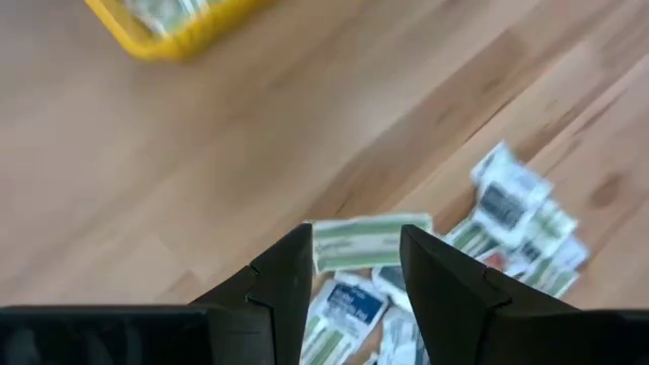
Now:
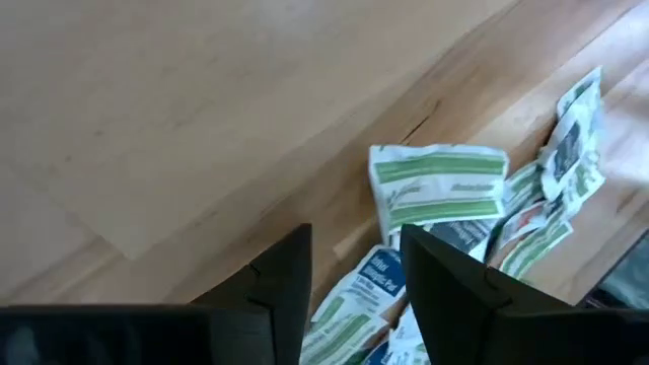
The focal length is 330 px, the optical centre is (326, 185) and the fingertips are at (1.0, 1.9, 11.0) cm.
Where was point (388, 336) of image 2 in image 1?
[375, 359]
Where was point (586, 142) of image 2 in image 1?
[527, 196]
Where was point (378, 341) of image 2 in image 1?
[366, 362]
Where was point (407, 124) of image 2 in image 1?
[333, 207]
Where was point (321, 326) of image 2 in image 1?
[309, 336]
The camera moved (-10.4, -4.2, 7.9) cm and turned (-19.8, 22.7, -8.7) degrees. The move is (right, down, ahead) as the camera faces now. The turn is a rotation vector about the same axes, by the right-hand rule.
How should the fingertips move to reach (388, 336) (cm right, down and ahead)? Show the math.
Same point in image 1: (375, 359)
Lens distortion: small
With the camera's turn undone = (375, 359) rotated by (19.8, -22.7, 8.7) degrees = (226, 229)
Shift in x = 226 - 388 = -162 px
Pixels from centre = 226 - 326 = -100 px
Depth = (focal length × move right - pixels from centre × move ahead) / shift = (330 × (-10.4) - (-100) × 7.9) / (-162) = (-3432 - (-790)) / (-162) = -2642 / (-162) = 16.3 cm
Right of the camera = (x - centre x) × depth / focal length = (388 - 326) × 16.3 / 330 = 3.1 cm
Down from the camera = (y - centre y) × depth / focal length = (336 - 185) × 16.3 / 330 = 7.5 cm
Offset = (right, down, depth) - fingertips = (3.1, 7.5, 16.3) - (1.0, 1.9, 11.0) = (2.1, 5.6, 5.3) cm
Between the fingers? no
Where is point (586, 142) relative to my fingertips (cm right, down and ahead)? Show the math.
Same point in image 1: (527, 196)
Lens distortion: small
With the camera's turn undone = (527, 196) rotated by (19.8, -22.7, 8.7) degrees = (384, 103)
Shift in x = 384 - 586 = -202 px
Pixels from centre = 384 - 326 = 58 px
Depth = (focal length × move right - pixels from centre × move ahead) / shift = (330 × (-10.4) - 58 × 7.9) / (-202) = (-3432 - 458.2) / (-202) = -3890.2 / (-202) = 19.3 cm
Right of the camera ≈ 15.4 cm
Down from the camera ≈ -2.5 cm
Offset = (right, down, depth) - fingertips = (15.4, -2.5, 19.3) - (1.0, 1.9, 11.0) = (14.4, -4.4, 8.3) cm
Between the fingers? no
